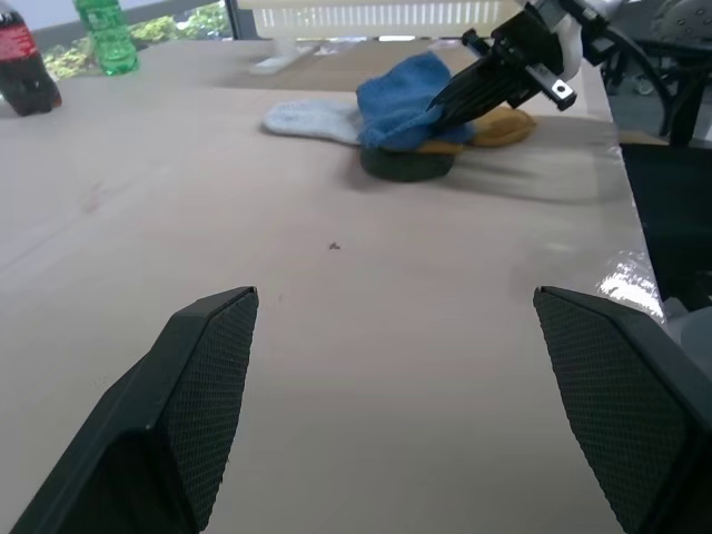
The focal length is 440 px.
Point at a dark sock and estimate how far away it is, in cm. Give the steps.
Location: (382, 164)
Opposite edges: (361, 162), (448, 170)
Size in pixels = √((448 − 361)² + (170 − 162)²) = 87 px
Actual size ≈ 6.5 cm
Distance from the camera = focal length × actual size ÷ size in pixels = 440 × 6.5 ÷ 87 = 32.9 cm
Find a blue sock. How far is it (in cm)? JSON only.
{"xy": [394, 100], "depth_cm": 36.2}
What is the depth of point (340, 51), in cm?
60.7
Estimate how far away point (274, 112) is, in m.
0.415
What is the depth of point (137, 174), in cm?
35.4
